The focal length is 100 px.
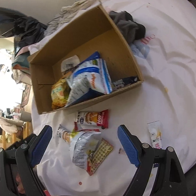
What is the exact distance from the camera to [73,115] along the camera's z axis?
286mm

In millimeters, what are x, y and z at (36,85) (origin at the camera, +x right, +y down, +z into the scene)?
(-194, -41, 263)

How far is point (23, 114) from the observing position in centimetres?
133.6

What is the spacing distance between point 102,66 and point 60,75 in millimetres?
191

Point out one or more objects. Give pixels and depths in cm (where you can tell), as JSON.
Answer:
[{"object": "silver packet", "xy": [84, 145], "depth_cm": 17.0}, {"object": "checked cracker packet", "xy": [99, 154], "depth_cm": 19.2}, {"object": "thin white stick packet", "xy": [155, 135], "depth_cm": 14.6}, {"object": "yellow chip bag", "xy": [58, 94], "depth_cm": 22.9}, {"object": "blue-and-white bag", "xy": [90, 77], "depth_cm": 16.1}, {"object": "clear-wrapped packet", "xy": [70, 61]}]

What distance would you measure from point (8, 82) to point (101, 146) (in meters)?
3.09

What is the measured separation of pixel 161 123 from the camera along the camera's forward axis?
16.0cm

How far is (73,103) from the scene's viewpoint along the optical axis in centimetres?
18.9

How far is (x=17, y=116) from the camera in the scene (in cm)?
159.7

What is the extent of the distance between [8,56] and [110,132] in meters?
3.52

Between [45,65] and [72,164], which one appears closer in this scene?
[72,164]

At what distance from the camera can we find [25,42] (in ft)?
1.73

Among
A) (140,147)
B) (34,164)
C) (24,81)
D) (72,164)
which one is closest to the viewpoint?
(34,164)

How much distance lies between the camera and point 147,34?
218 millimetres

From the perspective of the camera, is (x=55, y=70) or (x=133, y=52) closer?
(x=133, y=52)

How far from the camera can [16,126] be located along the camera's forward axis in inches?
43.42

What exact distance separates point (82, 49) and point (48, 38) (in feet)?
1.74

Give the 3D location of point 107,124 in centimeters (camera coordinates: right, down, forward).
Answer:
(2.2, 6.0, 22.0)
